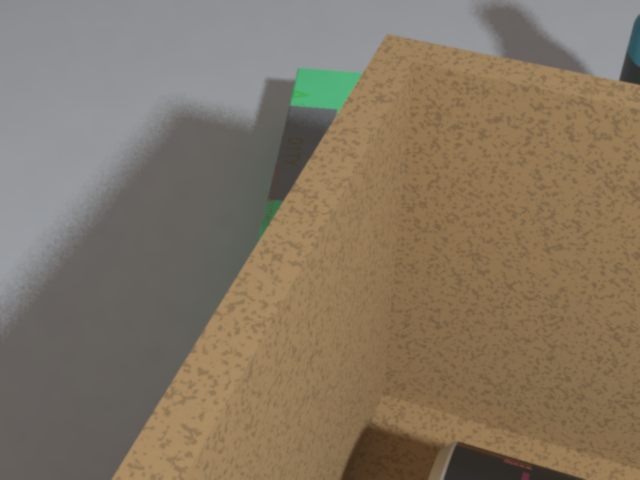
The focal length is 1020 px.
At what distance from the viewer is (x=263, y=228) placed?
469 millimetres

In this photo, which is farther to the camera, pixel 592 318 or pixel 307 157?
pixel 307 157

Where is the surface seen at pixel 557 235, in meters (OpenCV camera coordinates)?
(0.083, -0.002, 0.354)

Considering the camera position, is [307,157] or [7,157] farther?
[7,157]

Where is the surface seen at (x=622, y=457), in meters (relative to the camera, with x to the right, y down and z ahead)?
(0.123, 0.088, 0.413)

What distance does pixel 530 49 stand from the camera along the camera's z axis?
663mm

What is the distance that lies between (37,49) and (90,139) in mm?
108

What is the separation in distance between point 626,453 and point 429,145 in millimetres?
160

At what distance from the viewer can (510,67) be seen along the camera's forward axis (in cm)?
32.9

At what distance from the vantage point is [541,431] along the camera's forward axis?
0.420 m

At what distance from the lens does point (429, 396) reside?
1.414ft

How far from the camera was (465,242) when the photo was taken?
1.215 ft

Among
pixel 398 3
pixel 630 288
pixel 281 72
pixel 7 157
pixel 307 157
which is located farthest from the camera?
pixel 398 3

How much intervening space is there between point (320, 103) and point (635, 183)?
246mm

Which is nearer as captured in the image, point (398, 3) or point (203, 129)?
point (203, 129)

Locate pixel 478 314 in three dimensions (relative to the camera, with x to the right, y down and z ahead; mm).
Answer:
(61, 29, 391)

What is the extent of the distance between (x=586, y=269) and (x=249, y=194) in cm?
23.1

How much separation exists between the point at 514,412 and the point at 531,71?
156 mm

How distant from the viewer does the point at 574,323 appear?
377 millimetres

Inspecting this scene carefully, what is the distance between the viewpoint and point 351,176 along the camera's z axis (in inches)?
11.19

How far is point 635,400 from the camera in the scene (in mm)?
391

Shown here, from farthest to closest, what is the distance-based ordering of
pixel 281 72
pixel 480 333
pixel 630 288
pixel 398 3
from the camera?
pixel 398 3 > pixel 281 72 > pixel 480 333 > pixel 630 288

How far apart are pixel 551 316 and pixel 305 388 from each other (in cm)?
12.4
